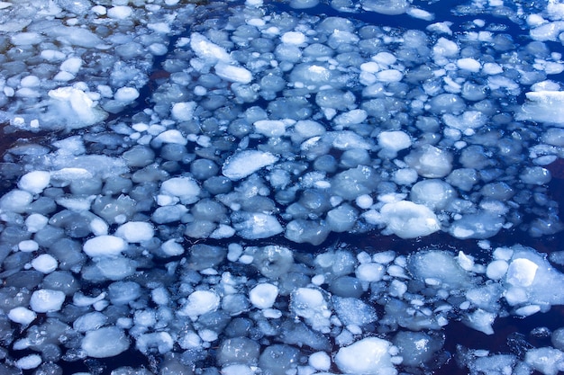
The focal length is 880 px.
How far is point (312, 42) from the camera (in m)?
3.485
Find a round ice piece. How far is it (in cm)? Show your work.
Position in the image: (409, 219)
Opposite edges: (380, 212), (440, 226)
Apparent span = √((440 − 380)² + (226 − 212)²) = 62 px
Physical span ≈ 19.0 cm
Distance from the camera = focal length × physical span ÷ apparent span = 880 × 19.0 ÷ 62 = 269.7 cm
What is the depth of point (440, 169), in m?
2.926
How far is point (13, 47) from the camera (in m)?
3.389
